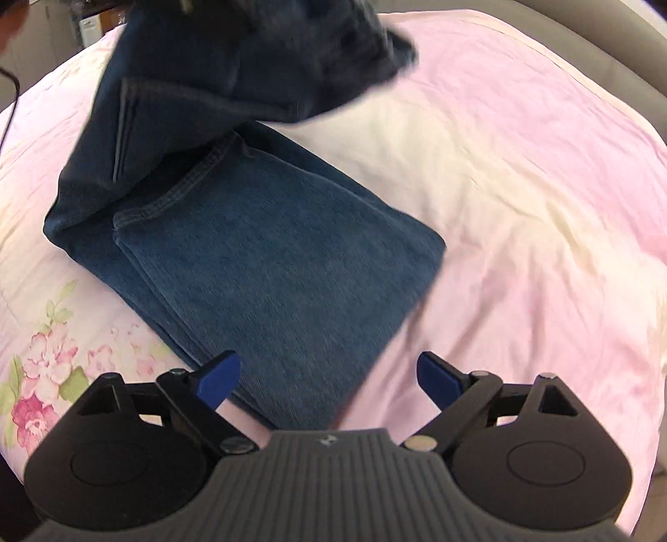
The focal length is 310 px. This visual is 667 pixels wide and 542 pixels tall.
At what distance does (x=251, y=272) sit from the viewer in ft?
0.800

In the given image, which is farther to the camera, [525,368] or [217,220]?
[217,220]

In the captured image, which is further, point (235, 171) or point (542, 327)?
point (235, 171)

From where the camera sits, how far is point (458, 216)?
0.300 meters

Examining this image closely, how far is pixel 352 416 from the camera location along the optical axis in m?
0.197

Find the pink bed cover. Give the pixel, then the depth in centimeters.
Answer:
(520,208), 32.0 centimeters

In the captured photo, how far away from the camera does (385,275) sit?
0.252 metres

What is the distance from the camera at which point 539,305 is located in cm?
25.0

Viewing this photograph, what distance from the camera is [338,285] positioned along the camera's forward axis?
0.244 metres

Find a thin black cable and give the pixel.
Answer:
(17, 88)

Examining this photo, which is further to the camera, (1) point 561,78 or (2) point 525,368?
(1) point 561,78

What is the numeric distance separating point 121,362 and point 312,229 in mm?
201

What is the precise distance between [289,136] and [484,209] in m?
0.242

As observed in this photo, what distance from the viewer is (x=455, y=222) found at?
294mm

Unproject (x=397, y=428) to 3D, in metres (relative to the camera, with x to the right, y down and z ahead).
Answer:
(0.045, 0.102, 0.194)

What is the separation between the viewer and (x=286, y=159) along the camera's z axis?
31.6cm

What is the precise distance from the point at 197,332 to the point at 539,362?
0.283 metres

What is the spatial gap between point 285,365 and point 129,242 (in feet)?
0.627

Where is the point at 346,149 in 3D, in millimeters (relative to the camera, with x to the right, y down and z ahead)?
(16, -151, 334)
